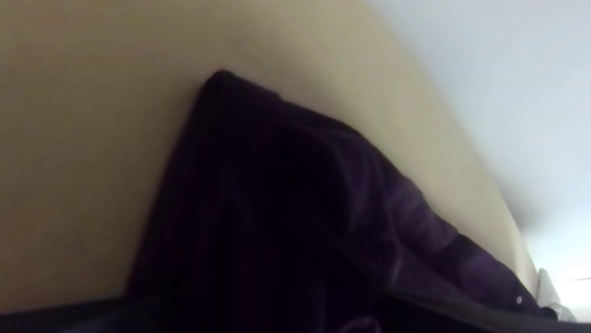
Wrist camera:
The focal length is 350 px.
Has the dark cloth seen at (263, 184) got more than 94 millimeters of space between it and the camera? Yes.
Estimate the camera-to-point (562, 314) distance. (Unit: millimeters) It's about 548 millimeters away.
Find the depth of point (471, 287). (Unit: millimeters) Close to 244 millimeters.
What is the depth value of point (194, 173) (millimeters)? Close to 118 millimeters.
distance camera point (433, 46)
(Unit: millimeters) I'd say 412 millimeters.
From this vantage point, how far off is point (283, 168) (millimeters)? Looks like 124 millimeters.
